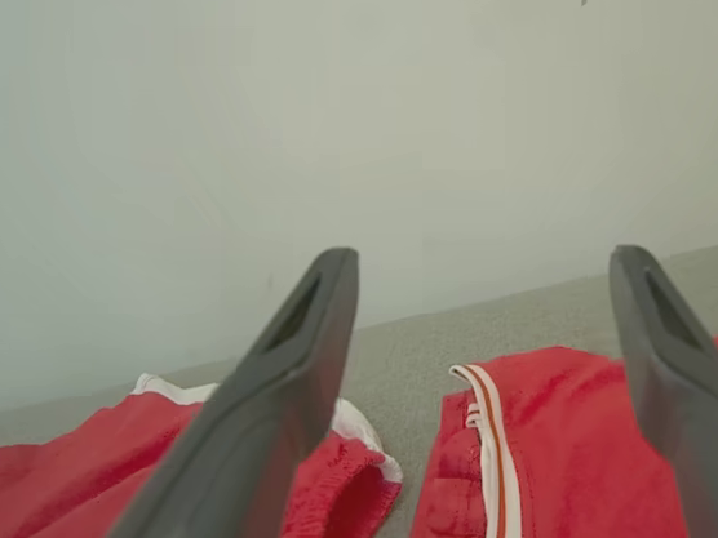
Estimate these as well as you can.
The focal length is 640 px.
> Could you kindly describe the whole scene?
Red fabric items with white trim lie on a grey surface, one toward the left and one toward the right. Behind them is a plain, pale wall-like background. Dark grey gripper fingers reach into view from the lower part of the photo.
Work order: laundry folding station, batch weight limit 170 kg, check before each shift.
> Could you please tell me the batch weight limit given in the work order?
The batch weight limit is 170 kg.
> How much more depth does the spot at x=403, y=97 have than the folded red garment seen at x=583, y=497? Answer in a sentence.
The spot at x=403, y=97 is more remote from the camera than the folded red garment seen at x=583, y=497 by 13 inches.
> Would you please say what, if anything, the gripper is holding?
The gripper does not appear to be holding anything, as its fingers are wide apart with nothing gripped between them.
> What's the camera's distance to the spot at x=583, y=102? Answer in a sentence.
The depth of the spot at x=583, y=102 is 23 inches.
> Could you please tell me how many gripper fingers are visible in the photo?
Two gripper fingers are visible.
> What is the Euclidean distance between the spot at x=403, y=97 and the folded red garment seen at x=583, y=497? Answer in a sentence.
The distance of the spot at x=403, y=97 from the folded red garment seen at x=583, y=497 is about 17 inches.
